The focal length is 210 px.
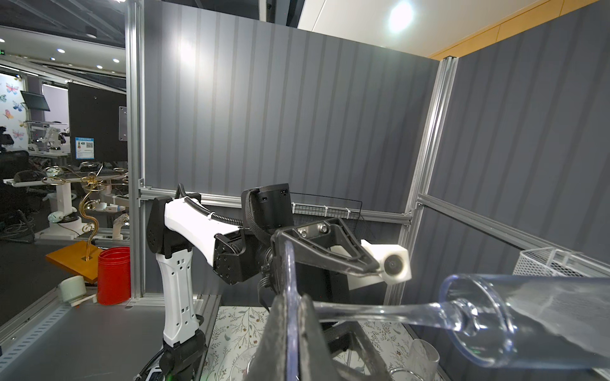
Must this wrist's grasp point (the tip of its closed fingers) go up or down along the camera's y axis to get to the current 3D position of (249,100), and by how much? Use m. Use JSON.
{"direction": "up", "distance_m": 0.318}

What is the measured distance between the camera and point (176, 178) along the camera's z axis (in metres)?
0.737

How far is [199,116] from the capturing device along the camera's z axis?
0.708m

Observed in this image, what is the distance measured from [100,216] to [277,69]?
1.160 metres

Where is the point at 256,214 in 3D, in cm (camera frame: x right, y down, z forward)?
(-4.7, 3.4, 27.0)

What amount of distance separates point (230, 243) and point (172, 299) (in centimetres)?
28.5

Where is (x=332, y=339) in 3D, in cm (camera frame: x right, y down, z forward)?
(3.3, 12.4, 18.4)

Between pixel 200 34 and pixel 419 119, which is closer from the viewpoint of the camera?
pixel 200 34

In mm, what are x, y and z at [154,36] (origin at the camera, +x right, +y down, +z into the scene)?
(-419, -425, 645)

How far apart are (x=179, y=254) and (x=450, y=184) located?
84.6 cm

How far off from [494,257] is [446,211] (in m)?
0.174

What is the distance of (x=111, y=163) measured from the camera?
2.629 ft

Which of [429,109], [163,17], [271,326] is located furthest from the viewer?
[429,109]

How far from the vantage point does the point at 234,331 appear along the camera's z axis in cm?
70.4

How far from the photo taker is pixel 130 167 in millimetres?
691

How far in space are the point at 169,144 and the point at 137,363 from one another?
0.591 metres

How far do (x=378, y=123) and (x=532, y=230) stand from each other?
1.626 ft

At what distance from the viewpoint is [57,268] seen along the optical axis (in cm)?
81.1

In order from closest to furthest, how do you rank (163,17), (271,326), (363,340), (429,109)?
(271,326) → (363,340) → (163,17) → (429,109)

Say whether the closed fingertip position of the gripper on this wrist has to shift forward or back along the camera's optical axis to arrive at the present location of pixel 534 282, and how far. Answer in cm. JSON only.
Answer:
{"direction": "forward", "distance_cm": 2.5}

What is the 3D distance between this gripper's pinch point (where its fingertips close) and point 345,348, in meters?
0.134

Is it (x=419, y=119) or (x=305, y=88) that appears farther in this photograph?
(x=419, y=119)

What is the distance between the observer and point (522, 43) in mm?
558

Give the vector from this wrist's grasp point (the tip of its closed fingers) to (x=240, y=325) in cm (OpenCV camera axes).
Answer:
(-18.1, 39.6, 63.3)

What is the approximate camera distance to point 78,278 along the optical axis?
2.305 ft

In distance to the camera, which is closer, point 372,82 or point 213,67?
point 213,67

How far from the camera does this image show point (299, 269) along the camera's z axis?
0.627 ft
